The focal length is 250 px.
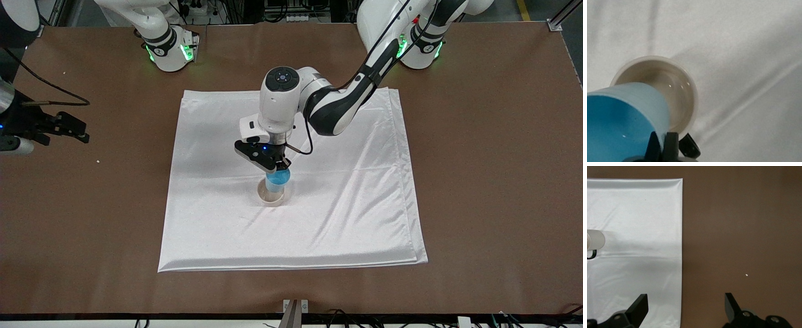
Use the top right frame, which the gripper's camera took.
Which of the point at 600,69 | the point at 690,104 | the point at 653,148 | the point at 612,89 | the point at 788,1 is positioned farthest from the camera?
the point at 788,1

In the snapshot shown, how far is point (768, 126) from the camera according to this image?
351 millimetres

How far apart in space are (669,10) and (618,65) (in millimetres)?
106

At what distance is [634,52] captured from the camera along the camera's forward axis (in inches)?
13.63

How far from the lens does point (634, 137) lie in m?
0.23

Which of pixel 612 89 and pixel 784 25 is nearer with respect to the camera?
pixel 612 89

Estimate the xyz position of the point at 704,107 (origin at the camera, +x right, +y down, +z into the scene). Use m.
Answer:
(0.013, 0.036, 0.347)

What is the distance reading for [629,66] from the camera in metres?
0.26

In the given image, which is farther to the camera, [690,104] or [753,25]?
[753,25]

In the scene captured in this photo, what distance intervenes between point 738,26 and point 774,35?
53mm

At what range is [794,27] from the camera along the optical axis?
363 millimetres

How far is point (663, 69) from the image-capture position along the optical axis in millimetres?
315

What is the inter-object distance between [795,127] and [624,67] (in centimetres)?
24.3

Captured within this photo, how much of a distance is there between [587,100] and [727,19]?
239 mm

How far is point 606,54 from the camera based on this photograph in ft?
1.13

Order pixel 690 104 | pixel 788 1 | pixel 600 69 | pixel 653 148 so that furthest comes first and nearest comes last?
pixel 788 1 > pixel 600 69 > pixel 690 104 > pixel 653 148

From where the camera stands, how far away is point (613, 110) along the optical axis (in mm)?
212

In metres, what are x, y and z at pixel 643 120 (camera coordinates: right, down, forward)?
(-0.045, 0.034, 0.221)

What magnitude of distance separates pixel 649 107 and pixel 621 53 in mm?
198

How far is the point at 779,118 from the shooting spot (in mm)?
352

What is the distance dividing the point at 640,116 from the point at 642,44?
154mm

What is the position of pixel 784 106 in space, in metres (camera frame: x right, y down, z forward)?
(0.123, 0.033, 0.354)

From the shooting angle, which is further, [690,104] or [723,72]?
[723,72]
